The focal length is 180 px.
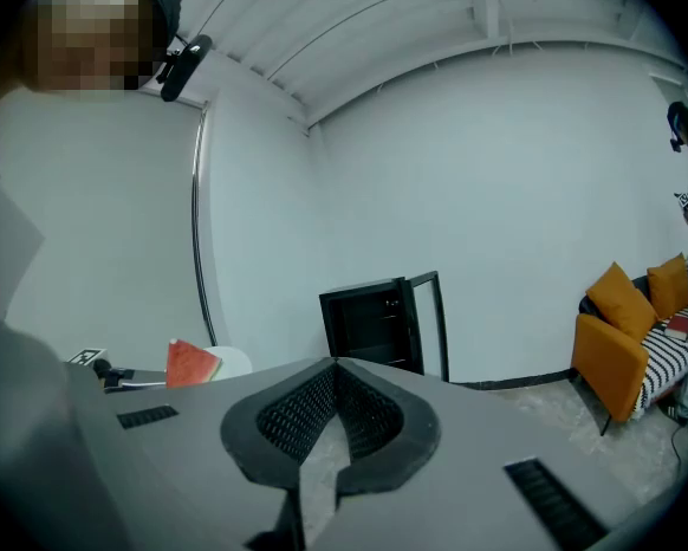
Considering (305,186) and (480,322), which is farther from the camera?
(305,186)

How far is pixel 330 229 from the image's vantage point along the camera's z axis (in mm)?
1610

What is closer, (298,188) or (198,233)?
(198,233)

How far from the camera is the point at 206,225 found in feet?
2.537

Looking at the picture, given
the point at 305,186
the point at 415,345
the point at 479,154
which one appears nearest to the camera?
the point at 415,345

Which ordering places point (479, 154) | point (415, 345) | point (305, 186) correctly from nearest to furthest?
1. point (415, 345)
2. point (479, 154)
3. point (305, 186)

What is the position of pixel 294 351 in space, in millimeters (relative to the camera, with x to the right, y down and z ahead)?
(-311, 491, 1070)

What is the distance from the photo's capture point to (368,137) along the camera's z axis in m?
1.370

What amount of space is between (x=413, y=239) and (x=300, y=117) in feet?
5.483

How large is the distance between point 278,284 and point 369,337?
25.09 inches

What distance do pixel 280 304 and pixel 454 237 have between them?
4.164 feet

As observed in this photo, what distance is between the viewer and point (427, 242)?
125.5cm

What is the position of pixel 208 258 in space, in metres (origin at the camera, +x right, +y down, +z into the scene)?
(-0.692, -0.086, 0.776)

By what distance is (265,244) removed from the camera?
1037 millimetres

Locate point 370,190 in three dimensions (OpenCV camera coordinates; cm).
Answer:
(22.9, -71.5, 142.0)

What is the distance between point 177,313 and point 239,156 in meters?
1.026

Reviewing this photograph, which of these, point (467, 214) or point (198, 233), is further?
point (467, 214)

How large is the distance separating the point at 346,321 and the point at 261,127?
1.617m

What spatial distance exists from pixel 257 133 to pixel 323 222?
939 mm

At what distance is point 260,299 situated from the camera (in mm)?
946

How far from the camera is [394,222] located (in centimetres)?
135.8

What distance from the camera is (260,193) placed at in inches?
41.42

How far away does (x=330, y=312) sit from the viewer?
2.599 ft
